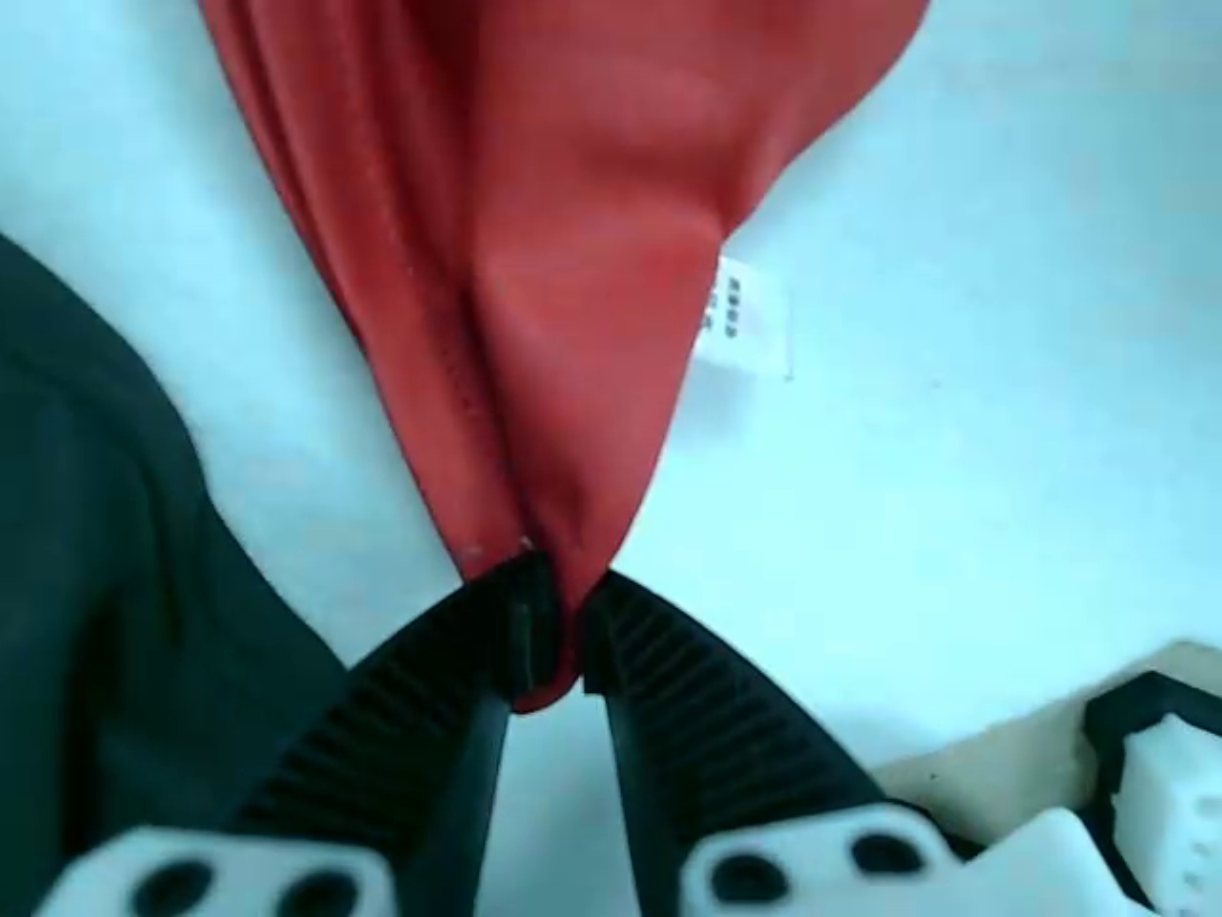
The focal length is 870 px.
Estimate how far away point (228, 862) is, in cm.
7.2
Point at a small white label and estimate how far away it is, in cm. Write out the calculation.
Location: (736, 316)
Endpoints: (739, 371), (762, 278)
Size in pixels = sqrt((762 - 739)^2 + (371 - 278)^2) = 96 px
Physical size ≈ 1.4 cm
Distance = focal length * physical size / size in pixels = 870 * 1.4 / 96 = 12.7 cm
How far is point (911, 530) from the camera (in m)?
0.144
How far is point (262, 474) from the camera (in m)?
0.142
